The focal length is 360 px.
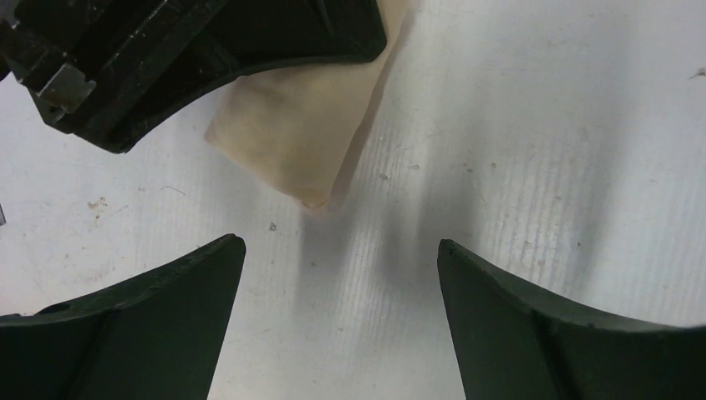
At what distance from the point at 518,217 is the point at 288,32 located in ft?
0.432

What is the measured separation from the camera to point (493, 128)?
0.173 m

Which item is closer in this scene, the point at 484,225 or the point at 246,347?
the point at 484,225

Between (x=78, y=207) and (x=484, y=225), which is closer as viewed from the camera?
(x=484, y=225)

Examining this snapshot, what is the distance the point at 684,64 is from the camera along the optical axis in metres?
0.152

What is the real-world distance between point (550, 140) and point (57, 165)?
0.991ft

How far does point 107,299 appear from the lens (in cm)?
8.1

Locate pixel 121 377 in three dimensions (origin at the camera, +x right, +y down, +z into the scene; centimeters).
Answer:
(-4.7, 3.5, 7.3)

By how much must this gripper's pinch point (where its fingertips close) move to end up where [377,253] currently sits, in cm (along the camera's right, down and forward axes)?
(1.9, 0.9, 4.4)

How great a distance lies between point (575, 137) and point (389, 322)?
0.129 m

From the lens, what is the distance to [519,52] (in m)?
0.167

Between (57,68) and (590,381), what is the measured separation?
114 millimetres

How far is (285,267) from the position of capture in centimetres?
20.7

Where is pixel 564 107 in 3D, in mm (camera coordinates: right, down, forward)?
(99, -45, 165)

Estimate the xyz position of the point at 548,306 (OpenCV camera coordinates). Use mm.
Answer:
(43, 22, 79)

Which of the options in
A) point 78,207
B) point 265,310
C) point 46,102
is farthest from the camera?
point 78,207

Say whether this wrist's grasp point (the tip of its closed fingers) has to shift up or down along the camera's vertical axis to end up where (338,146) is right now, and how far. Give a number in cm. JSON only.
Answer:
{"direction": "up", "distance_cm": 4.3}

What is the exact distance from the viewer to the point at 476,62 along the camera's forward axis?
0.566 feet

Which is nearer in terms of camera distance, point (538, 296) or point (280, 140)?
point (538, 296)

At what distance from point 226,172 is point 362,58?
0.106 m

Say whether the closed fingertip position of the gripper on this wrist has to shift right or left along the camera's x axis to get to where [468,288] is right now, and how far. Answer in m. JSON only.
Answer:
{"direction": "right", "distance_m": 0.041}

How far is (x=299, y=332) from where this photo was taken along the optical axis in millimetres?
209

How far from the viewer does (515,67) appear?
0.553 feet

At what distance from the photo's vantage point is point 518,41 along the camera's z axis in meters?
0.167

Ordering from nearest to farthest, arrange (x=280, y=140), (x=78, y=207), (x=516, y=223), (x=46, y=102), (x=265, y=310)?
(x=46, y=102)
(x=280, y=140)
(x=516, y=223)
(x=265, y=310)
(x=78, y=207)

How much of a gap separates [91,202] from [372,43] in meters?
0.211

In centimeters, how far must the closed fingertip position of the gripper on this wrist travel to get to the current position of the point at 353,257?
4.9
